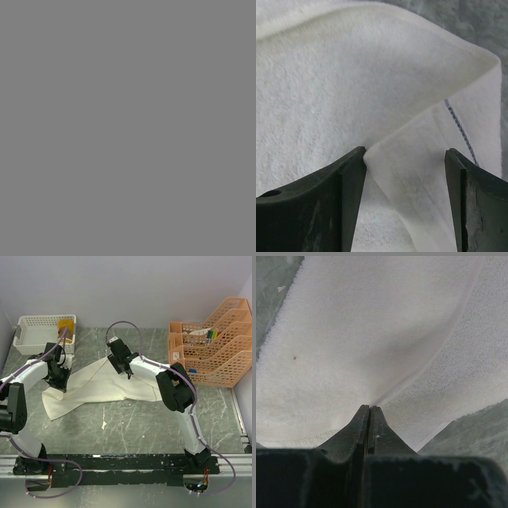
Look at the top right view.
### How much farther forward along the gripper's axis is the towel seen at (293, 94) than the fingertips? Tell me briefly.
I'd say 18 millimetres.

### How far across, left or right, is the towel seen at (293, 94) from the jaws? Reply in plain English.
66 millimetres to the left to line up with the towel seen at (293, 94).

